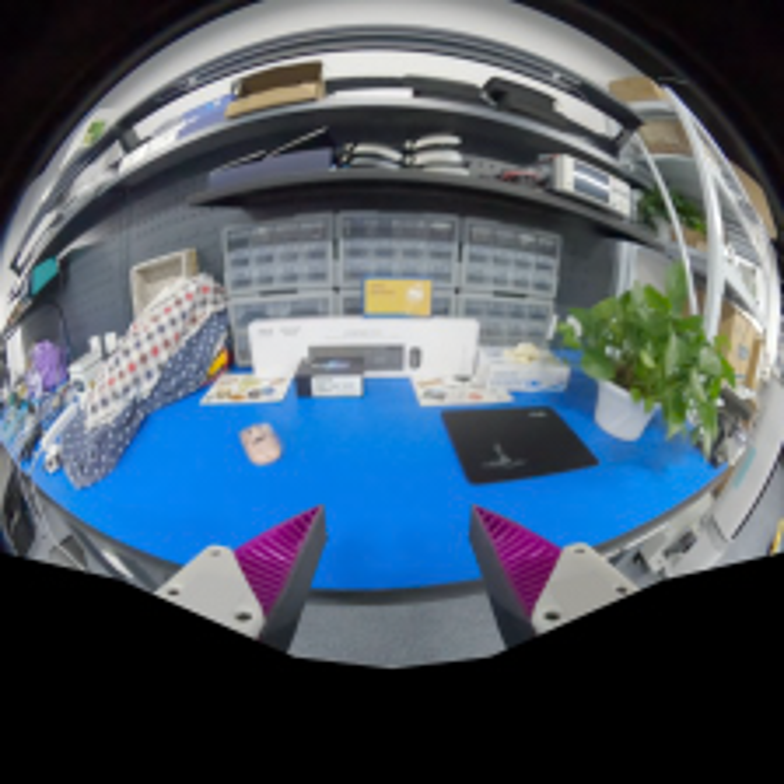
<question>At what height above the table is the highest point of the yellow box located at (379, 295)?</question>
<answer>0.224 m</answer>
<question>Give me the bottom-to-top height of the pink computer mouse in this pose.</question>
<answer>0.021 m</answer>
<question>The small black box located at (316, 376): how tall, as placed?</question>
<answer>0.056 m</answer>
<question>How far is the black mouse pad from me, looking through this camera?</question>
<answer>0.500 m</answer>
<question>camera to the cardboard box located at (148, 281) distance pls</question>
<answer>0.734 m</answer>
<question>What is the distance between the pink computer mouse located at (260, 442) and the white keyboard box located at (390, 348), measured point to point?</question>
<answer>0.362 m</answer>
